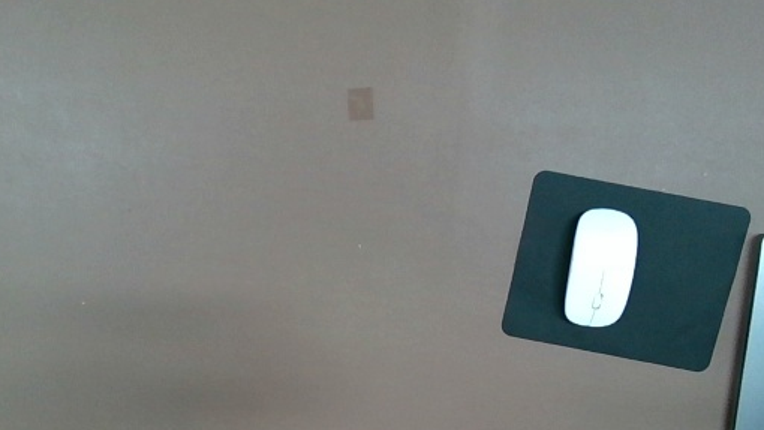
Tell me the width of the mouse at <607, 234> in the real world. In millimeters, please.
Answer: Looks like 57mm.
